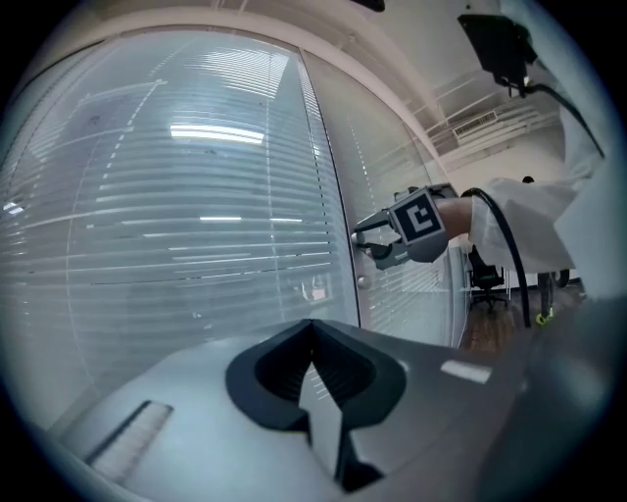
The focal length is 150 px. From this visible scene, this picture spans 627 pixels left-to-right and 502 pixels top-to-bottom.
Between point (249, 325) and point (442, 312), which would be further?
point (442, 312)

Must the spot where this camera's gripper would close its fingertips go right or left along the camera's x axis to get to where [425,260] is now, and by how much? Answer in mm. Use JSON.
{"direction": "right", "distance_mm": 132}

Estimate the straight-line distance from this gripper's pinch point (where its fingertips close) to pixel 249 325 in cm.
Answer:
11.8

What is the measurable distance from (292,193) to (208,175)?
0.132 meters

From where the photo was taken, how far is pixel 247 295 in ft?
0.586

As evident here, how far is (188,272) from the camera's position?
0.480 ft

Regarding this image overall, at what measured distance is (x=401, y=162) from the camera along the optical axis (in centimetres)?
53.6

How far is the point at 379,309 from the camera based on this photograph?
0.309 m

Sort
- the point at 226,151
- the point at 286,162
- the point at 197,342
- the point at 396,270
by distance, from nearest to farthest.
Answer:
the point at 197,342 < the point at 226,151 < the point at 286,162 < the point at 396,270

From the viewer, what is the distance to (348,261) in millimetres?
276

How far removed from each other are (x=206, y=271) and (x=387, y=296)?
0.369m

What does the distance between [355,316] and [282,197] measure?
0.253 m

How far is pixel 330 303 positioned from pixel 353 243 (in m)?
0.123

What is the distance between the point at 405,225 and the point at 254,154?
0.810 ft

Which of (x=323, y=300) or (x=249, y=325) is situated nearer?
(x=249, y=325)

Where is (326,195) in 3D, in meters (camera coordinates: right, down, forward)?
(0.029, -0.107, 0.273)

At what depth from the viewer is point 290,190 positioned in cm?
23.4

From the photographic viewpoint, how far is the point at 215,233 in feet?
0.551

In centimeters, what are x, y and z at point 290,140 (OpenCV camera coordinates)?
(-4.1, -21.8, 25.0)

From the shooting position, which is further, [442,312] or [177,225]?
[442,312]

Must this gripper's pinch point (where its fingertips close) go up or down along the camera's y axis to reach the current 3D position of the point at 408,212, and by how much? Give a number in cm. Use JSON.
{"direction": "up", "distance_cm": 9.8}

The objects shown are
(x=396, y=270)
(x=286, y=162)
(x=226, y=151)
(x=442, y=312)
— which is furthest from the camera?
(x=442, y=312)

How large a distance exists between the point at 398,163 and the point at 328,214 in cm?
51.0

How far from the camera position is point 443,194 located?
0.176m

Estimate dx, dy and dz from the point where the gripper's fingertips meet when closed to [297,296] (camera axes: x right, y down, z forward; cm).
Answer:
(-2.9, 1.5, 10.4)

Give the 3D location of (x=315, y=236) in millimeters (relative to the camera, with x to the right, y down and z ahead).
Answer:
(8, -24, 247)

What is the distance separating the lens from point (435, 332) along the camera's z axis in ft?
1.673
